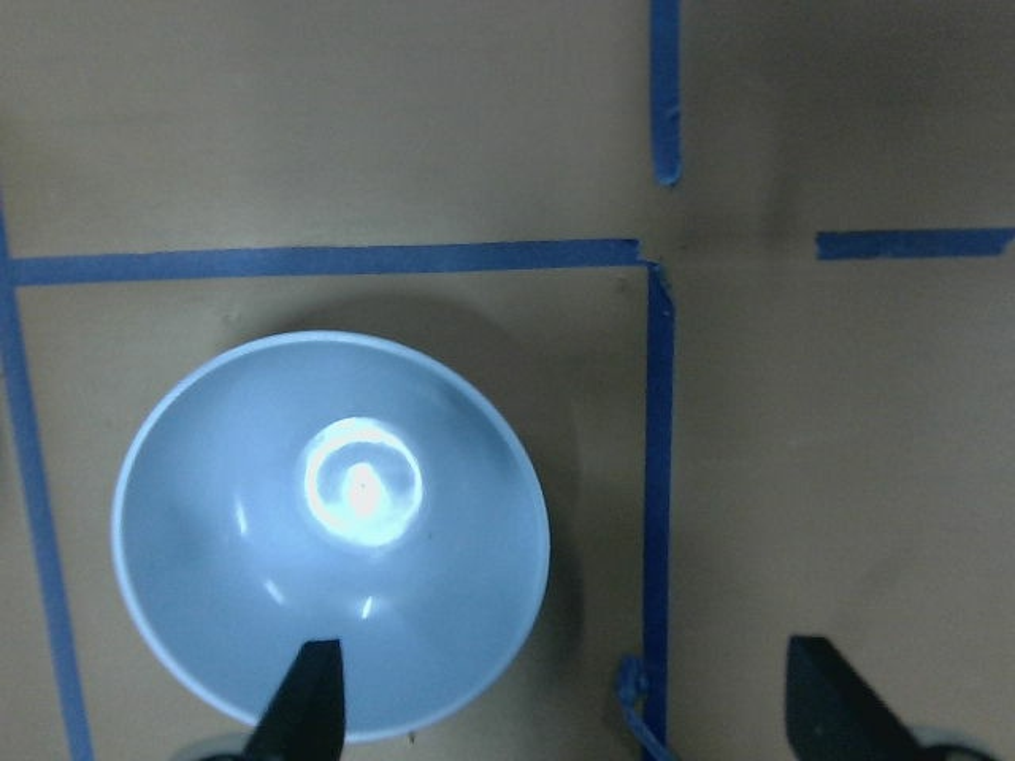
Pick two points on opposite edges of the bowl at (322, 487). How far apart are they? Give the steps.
Physical size ~ 13.8 cm
Edges: (114, 496), (545, 570)
Apparent size = sqrt((545 - 114)**2 + (570 - 496)**2) = 437 px
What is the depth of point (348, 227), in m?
0.26
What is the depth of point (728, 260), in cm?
26.2
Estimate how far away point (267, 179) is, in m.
0.26
